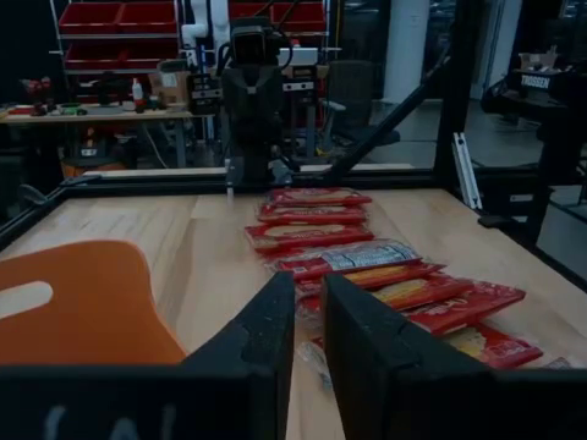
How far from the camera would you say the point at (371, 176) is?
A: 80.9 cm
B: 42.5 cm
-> A
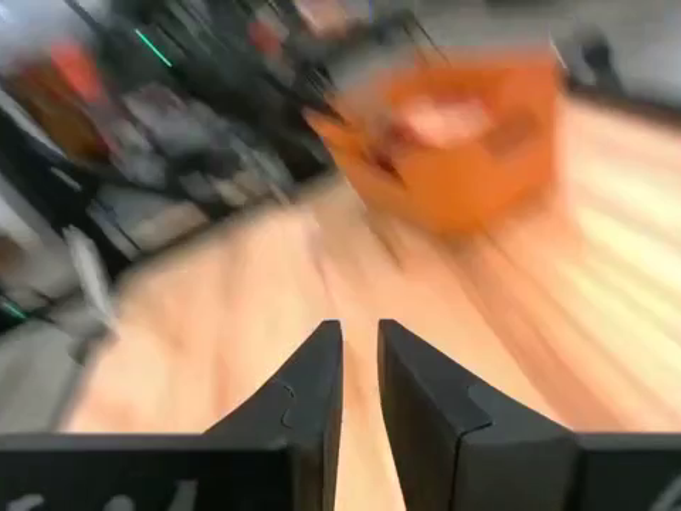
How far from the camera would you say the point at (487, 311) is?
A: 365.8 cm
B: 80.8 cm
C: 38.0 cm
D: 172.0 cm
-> C
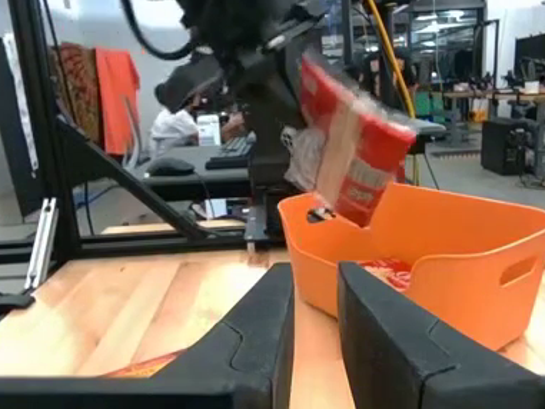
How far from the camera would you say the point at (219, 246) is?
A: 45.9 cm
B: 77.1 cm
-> B
